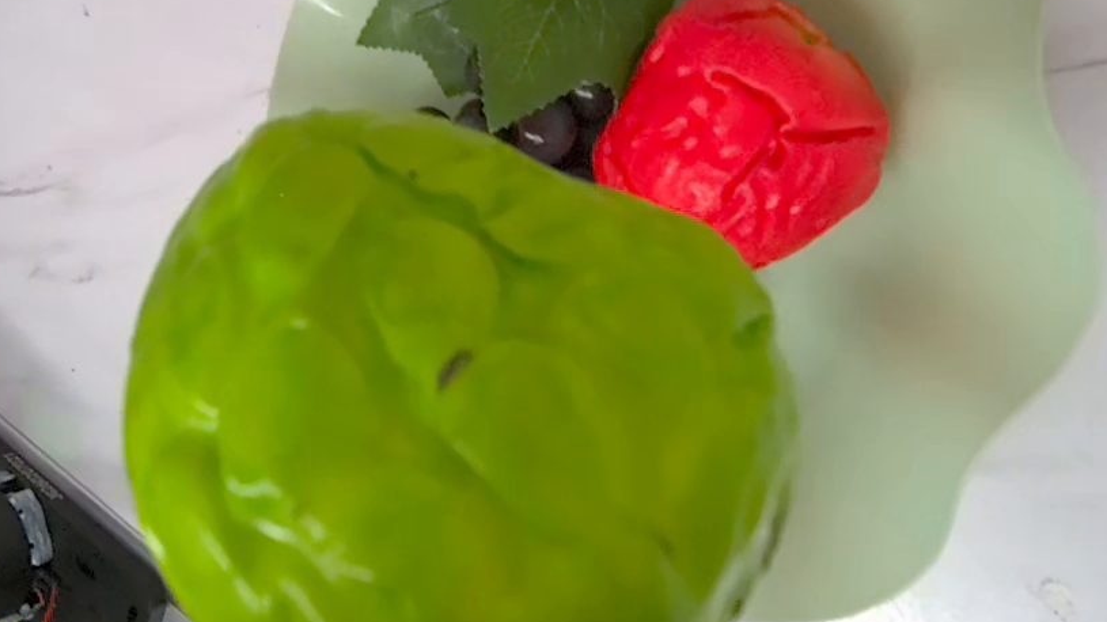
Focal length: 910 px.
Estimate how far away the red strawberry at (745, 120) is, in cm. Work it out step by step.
Actual span: about 6.7 cm
Edge pixels: (640, 63), (873, 191)
Span in pixels = sqrt((873 - 640)^2 + (191 - 63)^2) = 266 px
Depth = focal length * actual span / span in pixels = 910 * 6.7 / 266 = 22.9 cm
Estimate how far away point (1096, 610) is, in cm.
24.1
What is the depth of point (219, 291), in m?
0.079
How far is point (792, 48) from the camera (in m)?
0.221
